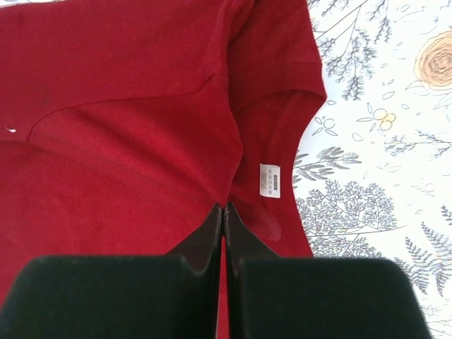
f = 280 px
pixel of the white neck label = column 270, row 180
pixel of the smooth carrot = smooth carrot not found
